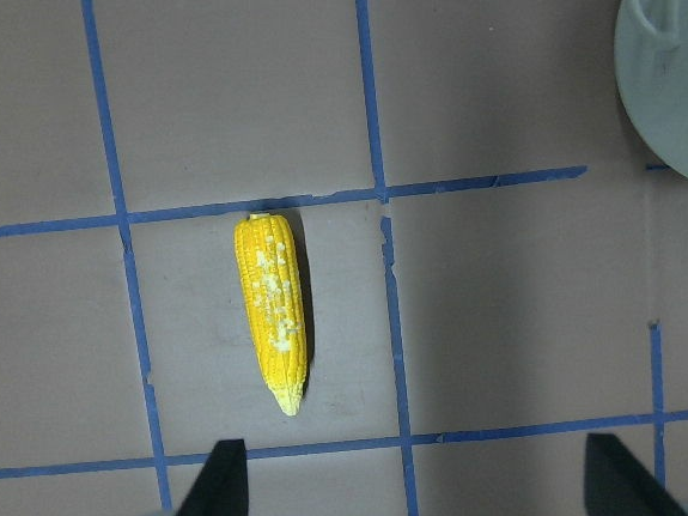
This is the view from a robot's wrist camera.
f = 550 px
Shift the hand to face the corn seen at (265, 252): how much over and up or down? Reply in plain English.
The planar move that aligns the end effector with the corn seen at (265, 252) is 4.0 in left and 0.9 in up.
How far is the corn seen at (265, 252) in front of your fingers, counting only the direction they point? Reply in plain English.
For the fingertips to be even with the corn seen at (265, 252), the arm must advance 12.0 in.
